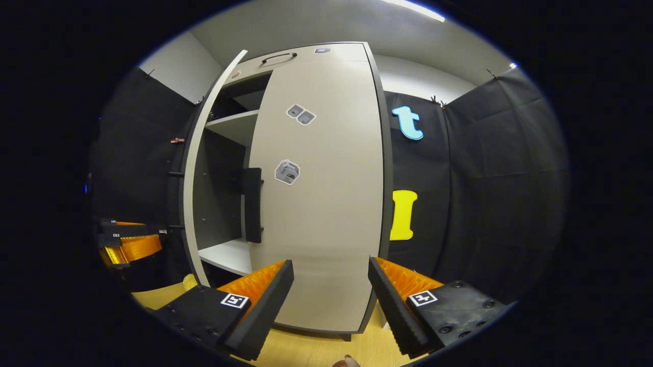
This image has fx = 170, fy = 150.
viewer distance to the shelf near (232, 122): 37.5 cm
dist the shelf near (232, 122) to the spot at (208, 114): 10.8 cm
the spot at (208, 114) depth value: 35.2 cm
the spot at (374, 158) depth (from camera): 25.5 cm
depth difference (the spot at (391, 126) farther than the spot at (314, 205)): 62.6 cm
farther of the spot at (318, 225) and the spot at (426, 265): the spot at (426, 265)
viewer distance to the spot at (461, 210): 73.2 cm
